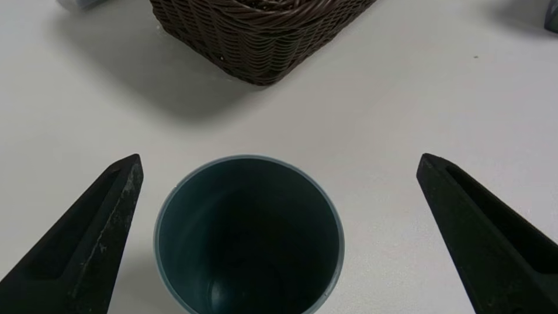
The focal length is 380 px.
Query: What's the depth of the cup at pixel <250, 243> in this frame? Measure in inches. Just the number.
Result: 9.0
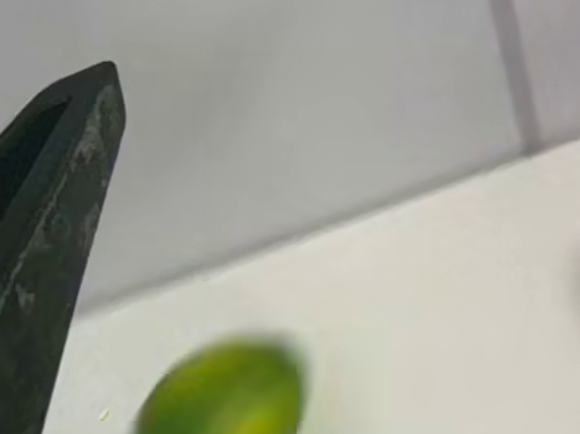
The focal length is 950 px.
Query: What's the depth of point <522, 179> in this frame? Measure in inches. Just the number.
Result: 20.4
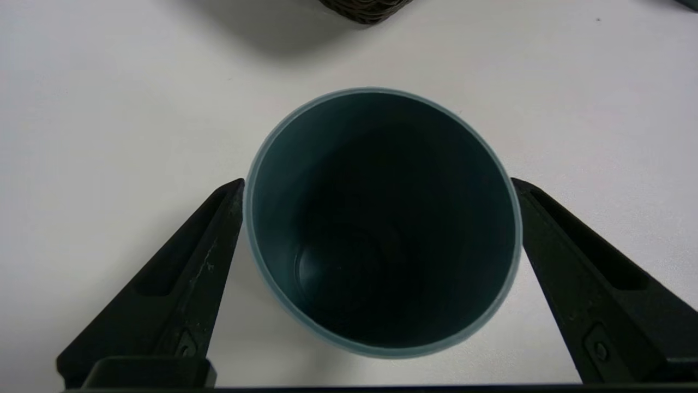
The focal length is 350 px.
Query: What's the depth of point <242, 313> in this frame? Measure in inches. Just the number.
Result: 6.9
